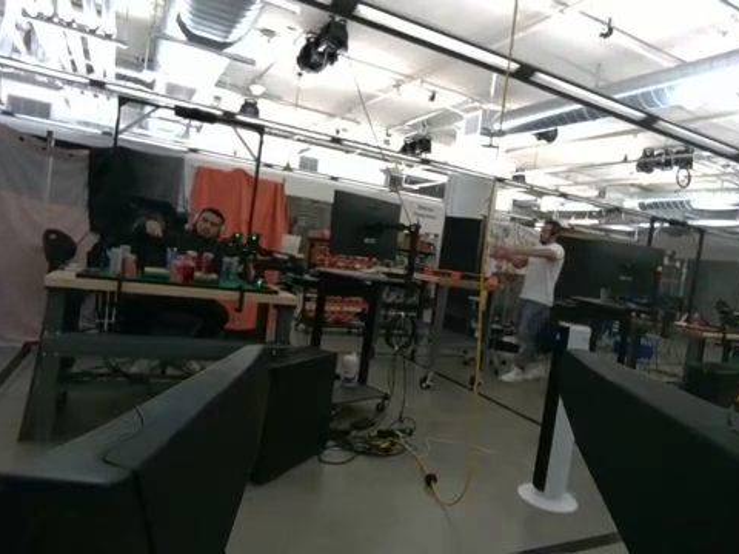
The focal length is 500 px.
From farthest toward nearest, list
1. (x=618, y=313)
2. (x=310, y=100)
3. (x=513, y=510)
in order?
(x=310, y=100) → (x=618, y=313) → (x=513, y=510)

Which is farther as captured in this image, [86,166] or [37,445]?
[86,166]

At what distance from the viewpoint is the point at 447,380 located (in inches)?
155.66

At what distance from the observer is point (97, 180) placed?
3.688 meters

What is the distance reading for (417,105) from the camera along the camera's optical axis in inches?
184.92

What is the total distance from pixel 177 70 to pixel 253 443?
453.3 centimetres

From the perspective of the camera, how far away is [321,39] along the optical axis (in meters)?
3.526

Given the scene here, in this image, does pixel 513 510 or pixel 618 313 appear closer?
pixel 513 510

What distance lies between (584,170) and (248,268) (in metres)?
4.260

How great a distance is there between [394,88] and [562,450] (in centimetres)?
333.7

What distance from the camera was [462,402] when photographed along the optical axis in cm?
345.4

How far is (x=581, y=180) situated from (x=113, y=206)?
440.8cm

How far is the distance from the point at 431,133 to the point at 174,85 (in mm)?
2408

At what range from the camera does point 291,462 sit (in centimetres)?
219.7

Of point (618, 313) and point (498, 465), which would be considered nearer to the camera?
point (498, 465)

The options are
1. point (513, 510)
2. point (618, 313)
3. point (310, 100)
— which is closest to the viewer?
point (513, 510)

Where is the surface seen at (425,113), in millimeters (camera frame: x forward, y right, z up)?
(4820, 541, 1582)

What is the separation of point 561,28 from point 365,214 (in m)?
2.061

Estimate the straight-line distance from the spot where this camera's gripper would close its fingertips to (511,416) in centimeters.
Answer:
341.3

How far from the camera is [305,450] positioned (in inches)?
90.12

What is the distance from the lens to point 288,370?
2.058 metres

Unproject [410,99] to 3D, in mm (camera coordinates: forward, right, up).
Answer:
(4579, 373, 1630)

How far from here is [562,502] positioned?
218.7cm

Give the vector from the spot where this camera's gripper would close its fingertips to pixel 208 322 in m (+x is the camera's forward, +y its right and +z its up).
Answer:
(2.232, -0.767, -0.193)

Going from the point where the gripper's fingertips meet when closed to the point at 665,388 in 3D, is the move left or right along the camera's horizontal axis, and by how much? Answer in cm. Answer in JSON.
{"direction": "right", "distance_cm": 4.0}

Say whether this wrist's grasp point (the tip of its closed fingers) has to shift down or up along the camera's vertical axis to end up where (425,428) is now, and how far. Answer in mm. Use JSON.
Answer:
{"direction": "down", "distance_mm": 861}

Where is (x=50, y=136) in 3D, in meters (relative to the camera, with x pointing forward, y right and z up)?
(3.679, -2.370, 1.045)
